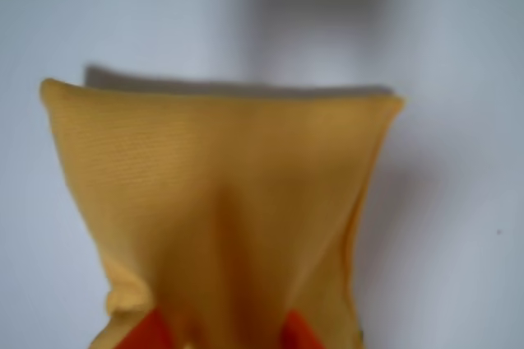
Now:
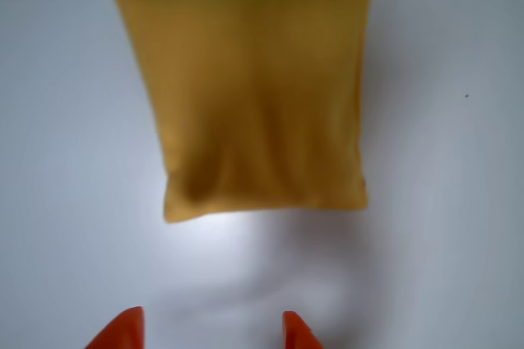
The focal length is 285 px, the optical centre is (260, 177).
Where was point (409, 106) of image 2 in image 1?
[419, 238]
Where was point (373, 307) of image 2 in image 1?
out of view
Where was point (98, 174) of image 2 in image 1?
[25, 302]
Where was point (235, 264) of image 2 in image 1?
out of view
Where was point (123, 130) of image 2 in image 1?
[57, 255]
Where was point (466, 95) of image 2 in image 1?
[489, 228]
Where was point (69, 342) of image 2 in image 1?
out of view
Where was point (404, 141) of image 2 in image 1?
[412, 277]
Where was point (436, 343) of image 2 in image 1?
out of view
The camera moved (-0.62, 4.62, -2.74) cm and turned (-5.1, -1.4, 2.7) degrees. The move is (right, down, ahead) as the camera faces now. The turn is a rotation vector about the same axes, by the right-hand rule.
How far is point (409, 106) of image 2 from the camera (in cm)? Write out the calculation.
In image 1: (419, 238)
Lens distortion: small
Corrected for the turn = (419, 238) rotated by (5.1, 1.4, -2.7) degrees = (428, 205)
Shift in y = 205 - 106 = 99 px
Pixels from centre = 205 - 177 = 28 px
Depth = (focal length · move down - pixels from centre · move ahead) / shift = (285 · 4.62 - 28 · (-2.74)) / 99 = (1316.7 - (-76.72)) / 99 = 1393.42 / 99 = 14.1 cm
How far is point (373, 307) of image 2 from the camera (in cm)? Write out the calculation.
In image 1: out of view, so can't triangulate
Depth by eye ≈ 19.1 cm
